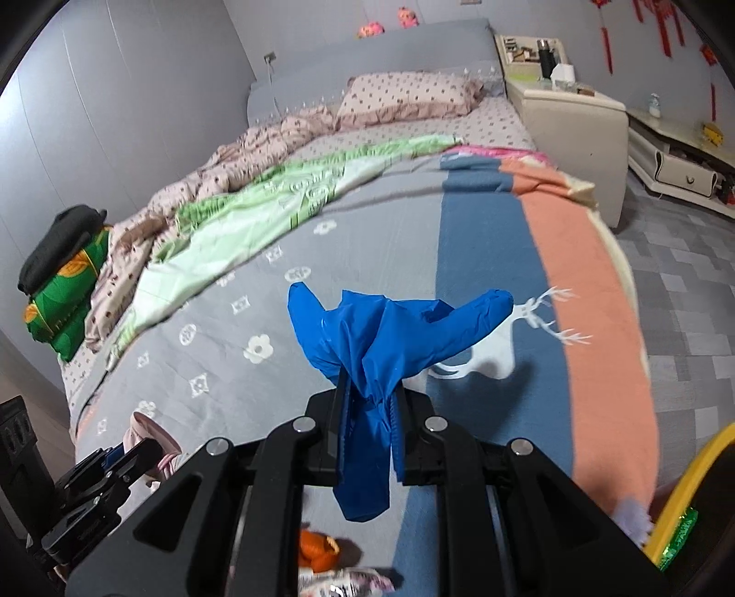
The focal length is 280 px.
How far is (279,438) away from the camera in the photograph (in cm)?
6.9

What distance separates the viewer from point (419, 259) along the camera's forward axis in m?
0.370

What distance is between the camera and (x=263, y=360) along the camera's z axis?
1.097ft

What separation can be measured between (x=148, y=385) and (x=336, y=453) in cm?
47.7

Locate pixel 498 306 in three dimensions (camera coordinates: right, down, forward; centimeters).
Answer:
(6.4, 0.4, 13.0)

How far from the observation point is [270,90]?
68.59 inches

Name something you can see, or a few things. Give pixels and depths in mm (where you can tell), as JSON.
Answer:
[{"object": "orange scrap", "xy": [318, 548]}, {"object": "blue glove", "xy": [385, 330], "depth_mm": 116}, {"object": "printed wrapper", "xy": [349, 583]}]

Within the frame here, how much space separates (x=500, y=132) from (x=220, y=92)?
215.9cm

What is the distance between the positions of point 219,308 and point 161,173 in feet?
5.353

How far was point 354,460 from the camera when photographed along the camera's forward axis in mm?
91

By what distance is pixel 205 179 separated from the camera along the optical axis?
3.898 feet

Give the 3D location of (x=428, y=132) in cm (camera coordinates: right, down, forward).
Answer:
(24.2, -68.2, 99.9)

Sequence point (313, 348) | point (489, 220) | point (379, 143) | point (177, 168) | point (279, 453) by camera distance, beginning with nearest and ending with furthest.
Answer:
1. point (279, 453)
2. point (313, 348)
3. point (489, 220)
4. point (379, 143)
5. point (177, 168)

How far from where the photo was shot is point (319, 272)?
43.0cm

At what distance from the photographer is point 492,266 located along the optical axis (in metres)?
0.310

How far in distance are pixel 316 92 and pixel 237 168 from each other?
101.7 centimetres

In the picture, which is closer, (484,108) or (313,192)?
(313,192)

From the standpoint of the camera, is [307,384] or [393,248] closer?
[307,384]
